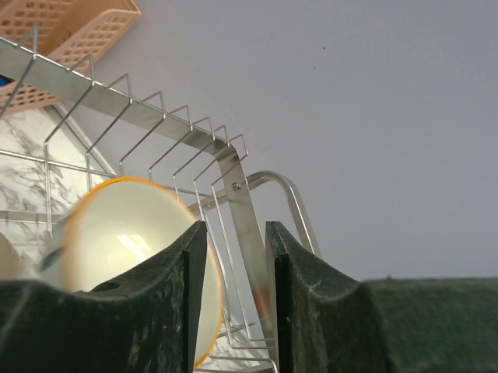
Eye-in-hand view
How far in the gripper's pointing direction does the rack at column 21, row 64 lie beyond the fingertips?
4.0 inches
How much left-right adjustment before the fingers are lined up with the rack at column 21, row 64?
left 5.3 inches
